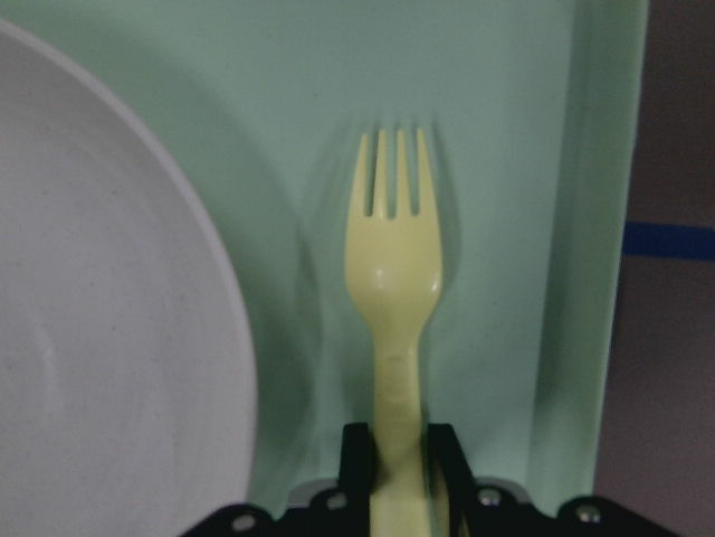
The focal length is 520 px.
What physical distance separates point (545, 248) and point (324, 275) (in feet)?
0.219

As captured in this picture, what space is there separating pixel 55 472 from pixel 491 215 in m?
0.152

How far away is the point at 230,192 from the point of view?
154 millimetres

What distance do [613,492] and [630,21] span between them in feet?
0.465

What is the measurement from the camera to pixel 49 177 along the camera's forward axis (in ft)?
0.482

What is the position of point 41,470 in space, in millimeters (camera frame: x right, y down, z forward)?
(-96, 60, 156)

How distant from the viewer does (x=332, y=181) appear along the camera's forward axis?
6.05 inches

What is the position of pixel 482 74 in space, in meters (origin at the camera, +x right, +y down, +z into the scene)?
(0.036, -0.058, 0.152)

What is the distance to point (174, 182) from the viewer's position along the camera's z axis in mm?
122

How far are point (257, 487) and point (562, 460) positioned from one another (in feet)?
0.306

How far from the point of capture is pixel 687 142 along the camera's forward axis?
0.506ft

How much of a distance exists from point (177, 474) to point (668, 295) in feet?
0.523

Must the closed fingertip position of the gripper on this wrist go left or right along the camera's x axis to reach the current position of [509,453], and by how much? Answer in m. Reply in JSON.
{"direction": "right", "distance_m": 0.034}

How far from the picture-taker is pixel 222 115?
0.498 feet

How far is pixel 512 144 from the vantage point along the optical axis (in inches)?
6.05

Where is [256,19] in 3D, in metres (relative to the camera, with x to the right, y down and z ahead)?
(-0.030, -0.073, 0.150)

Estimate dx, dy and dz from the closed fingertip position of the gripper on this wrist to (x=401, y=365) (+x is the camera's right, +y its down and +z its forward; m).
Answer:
(0.000, -0.031, -0.016)

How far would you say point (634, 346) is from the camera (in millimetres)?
159

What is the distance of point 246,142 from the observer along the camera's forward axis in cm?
15.2

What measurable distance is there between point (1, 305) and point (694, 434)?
0.705 feet

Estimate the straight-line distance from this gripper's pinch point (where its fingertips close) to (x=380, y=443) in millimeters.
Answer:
19
